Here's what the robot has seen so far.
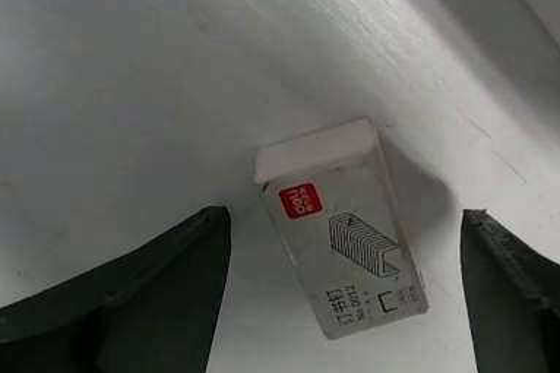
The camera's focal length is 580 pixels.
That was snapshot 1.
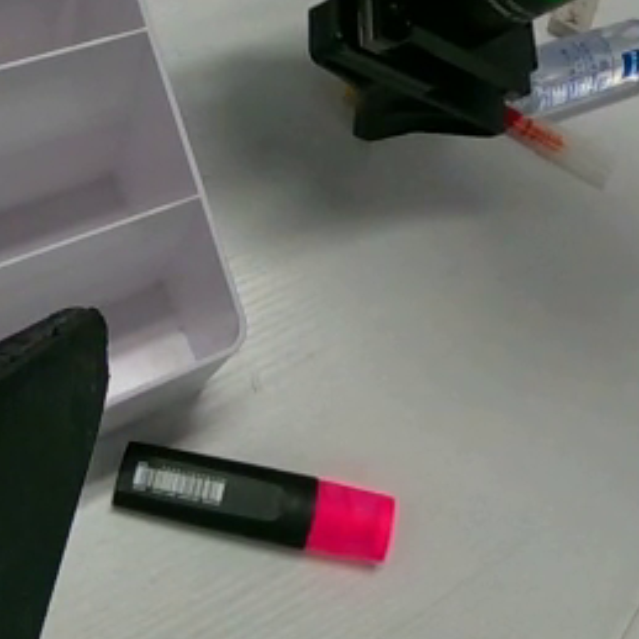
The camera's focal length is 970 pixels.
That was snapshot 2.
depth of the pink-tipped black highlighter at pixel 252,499 14.1 in
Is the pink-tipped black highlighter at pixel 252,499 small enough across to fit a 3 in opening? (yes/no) yes
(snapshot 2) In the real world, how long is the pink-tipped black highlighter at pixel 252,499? 4.2 in
